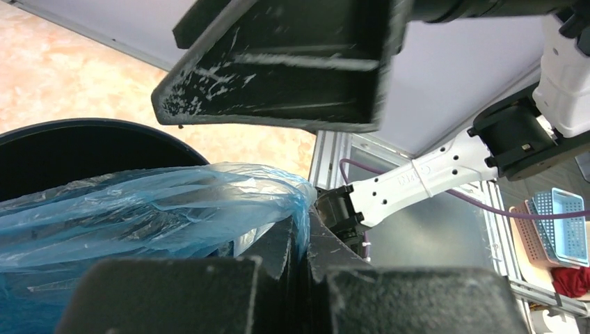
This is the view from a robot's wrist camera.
So how far is the spot at pixel (320, 163) from the spot at pixel (182, 96)? Use centimeters.
58.2cm.
So how far is the spot at pixel (337, 195) from the spot at pixel (407, 106)? Use centimeters.
35.2cm.
So how far is the spot at pixel (346, 129) from the spot at pixel (273, 124)? Use centimeters.
2.7cm.
How much farther from the viewer is the spot at pixel (320, 163) than the spot at pixel (360, 223)? Use centimeters.
23.2cm.
What's the distance from my viewpoint to the spot at pixel (346, 129)? Use centimeters.
11.0cm.
From this vantage point, how far off is the spot at pixel (182, 96)? Use centimeters.
10.2cm.
At what distance from the camera does the spot at pixel (337, 195) appear? Use centimeters.
47.0cm.
